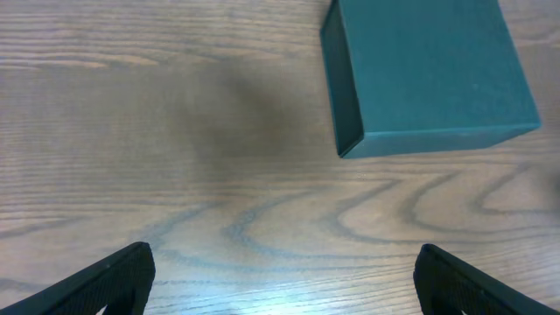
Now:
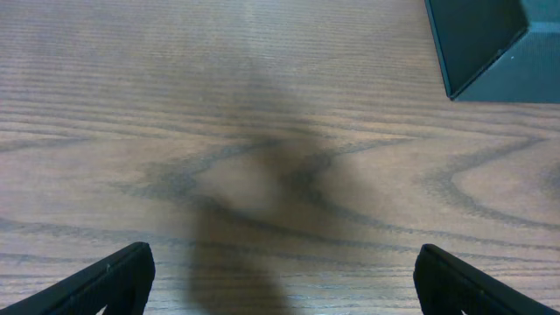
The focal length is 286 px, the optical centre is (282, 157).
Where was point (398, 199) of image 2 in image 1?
[301, 236]
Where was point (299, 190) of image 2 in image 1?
[234, 237]
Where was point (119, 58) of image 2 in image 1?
[92, 149]
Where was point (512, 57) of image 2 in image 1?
[363, 144]
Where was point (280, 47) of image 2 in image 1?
[215, 127]
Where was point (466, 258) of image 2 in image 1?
[343, 270]
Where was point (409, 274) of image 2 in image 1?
[307, 284]
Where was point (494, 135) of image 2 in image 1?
[368, 181]
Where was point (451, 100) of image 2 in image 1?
[340, 157]
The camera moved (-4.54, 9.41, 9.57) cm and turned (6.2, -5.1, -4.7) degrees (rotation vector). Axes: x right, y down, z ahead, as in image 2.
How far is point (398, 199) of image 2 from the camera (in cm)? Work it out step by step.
Same point in image 1: (301, 236)
Lens distortion: small
With the camera's turn undone = (301, 236) rotated by (-6.2, 5.1, 4.7) degrees = (320, 274)
Parallax in x = 320 - 398 = -78 px
Pixels from centre = 320 - 282 = 38 px
Depth = (focal length * move right - pixels from centre * move ahead) / parallax = (286 * (-4.54) - 38 * 9.57) / (-78) = (-1298.44 - 363.66) / (-78) = -1662.1 / (-78) = 21.3 cm
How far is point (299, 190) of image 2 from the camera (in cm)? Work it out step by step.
Same point in image 1: (234, 237)
Lens distortion: small
With the camera's turn undone = (234, 237) rotated by (-6.2, 5.1, 4.7) degrees = (251, 267)
Parallax in y = 267 - 190 = 77 px
Pixels from centre = 267 - 157 = 110 px
Depth = (focal length * move down - pixels from centre * move ahead) / parallax = (286 * 9.41 - 110 * 9.57) / 77 = (2691.26 - 1052.7) / 77 = 1638.56 / 77 = 21.3 cm
